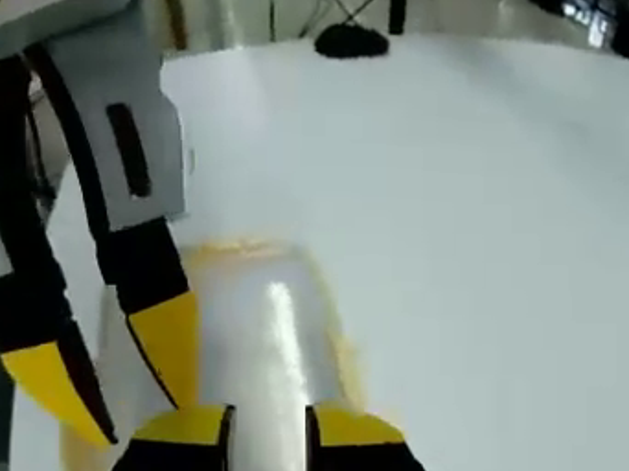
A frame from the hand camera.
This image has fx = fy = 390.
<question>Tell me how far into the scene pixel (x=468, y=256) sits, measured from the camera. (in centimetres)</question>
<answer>27.1</answer>
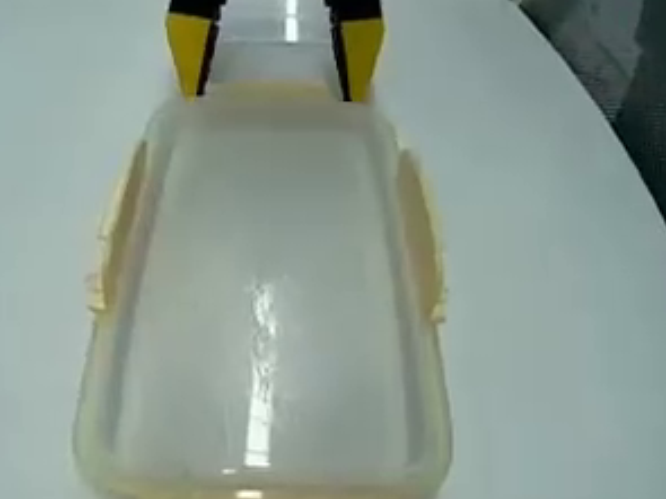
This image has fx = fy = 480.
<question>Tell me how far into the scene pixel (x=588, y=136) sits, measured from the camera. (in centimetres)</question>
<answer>26.2</answer>
